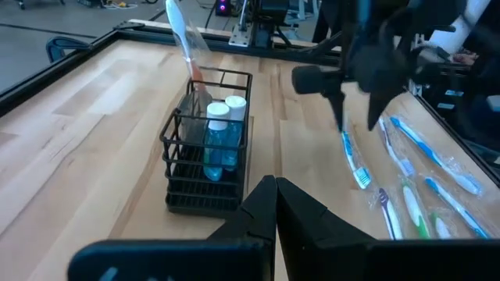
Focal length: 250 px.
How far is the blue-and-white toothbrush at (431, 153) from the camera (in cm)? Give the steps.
Physical size ~ 17.7 cm
Endpoints: (391, 121), (479, 192)
Size in the image = sqrt((479 - 391)**2 + (192 - 121)**2) = 113 px
Depth = focal length * physical size / size in the image = 250 * 17.7 / 113 = 39.2 cm
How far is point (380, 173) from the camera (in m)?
0.36
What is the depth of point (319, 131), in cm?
43.1
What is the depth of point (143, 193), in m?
0.29
